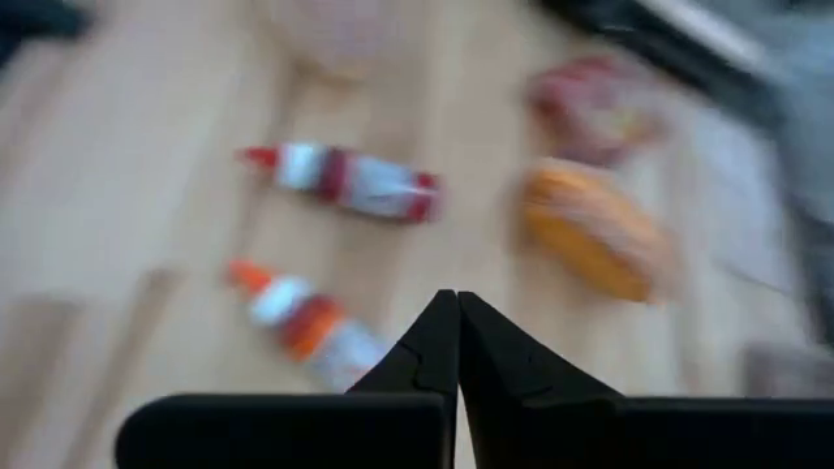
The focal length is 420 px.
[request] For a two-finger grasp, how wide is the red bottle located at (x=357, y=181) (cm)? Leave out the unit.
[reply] 3.3
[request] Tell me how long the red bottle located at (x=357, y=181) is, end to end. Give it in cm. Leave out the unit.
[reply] 11.9
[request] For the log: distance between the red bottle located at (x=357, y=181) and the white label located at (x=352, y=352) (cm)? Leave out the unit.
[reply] 9.9
